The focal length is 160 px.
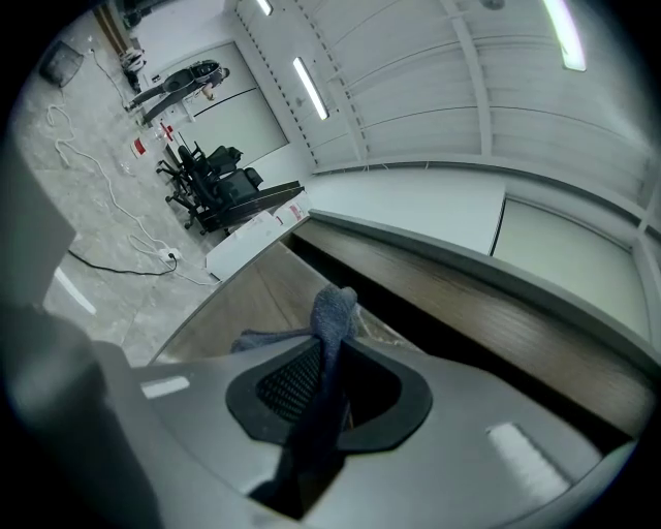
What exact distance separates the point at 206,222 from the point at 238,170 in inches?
32.94

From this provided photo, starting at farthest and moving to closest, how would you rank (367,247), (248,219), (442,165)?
(248,219)
(442,165)
(367,247)

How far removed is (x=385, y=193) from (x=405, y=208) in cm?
40.1

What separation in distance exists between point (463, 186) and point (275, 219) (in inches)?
69.87

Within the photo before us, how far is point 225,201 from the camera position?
5.067 feet

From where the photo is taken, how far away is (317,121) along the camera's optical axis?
7.714ft

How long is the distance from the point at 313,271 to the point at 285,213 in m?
1.462

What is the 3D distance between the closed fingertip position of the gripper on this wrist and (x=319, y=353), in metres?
0.016

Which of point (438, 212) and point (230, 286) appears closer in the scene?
point (230, 286)

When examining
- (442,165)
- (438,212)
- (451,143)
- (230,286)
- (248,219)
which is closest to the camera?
(230,286)

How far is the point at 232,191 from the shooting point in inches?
65.43

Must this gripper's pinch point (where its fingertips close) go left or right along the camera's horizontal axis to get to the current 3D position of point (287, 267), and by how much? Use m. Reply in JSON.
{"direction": "left", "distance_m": 0.058}

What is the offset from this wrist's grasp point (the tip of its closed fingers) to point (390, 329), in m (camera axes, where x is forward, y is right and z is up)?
(-0.003, 0.048, 0.004)

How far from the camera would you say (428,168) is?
1.544 m

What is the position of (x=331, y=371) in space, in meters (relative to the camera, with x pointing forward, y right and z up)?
(0.090, -0.003, -0.073)

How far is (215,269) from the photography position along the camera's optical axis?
47.67 inches

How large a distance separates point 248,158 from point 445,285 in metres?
3.863

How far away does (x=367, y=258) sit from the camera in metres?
0.158

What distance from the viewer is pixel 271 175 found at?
2.997 meters

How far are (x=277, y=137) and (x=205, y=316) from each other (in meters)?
3.977

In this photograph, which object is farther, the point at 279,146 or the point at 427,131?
the point at 279,146

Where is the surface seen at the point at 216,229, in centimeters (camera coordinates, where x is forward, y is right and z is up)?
(190.5, -172.6, 45.9)

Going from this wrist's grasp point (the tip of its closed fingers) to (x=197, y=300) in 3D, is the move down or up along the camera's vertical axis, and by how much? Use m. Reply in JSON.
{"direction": "down", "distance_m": 0.203}

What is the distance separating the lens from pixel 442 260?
4.65 inches

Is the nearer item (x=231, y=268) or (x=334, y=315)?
(x=334, y=315)

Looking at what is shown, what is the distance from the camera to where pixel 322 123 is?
2.318 m

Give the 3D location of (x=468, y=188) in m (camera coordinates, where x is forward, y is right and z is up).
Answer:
(1.013, 1.153, 0.630)
